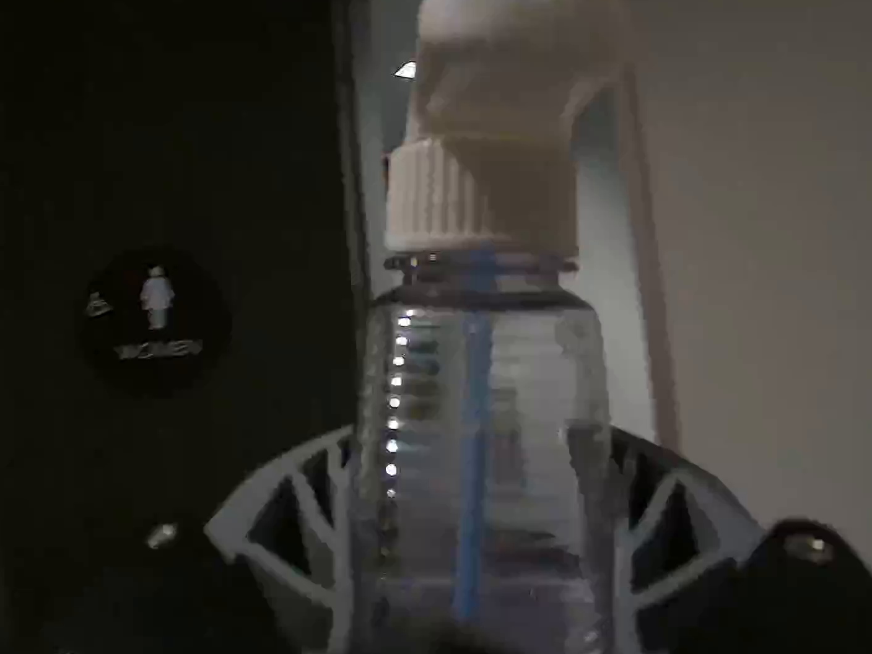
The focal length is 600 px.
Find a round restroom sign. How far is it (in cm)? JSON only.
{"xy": [151, 318], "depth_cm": 116.0}
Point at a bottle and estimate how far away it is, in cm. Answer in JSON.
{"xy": [487, 488], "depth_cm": 8.9}
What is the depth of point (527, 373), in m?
0.09
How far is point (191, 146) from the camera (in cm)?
126.3
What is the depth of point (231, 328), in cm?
126.5
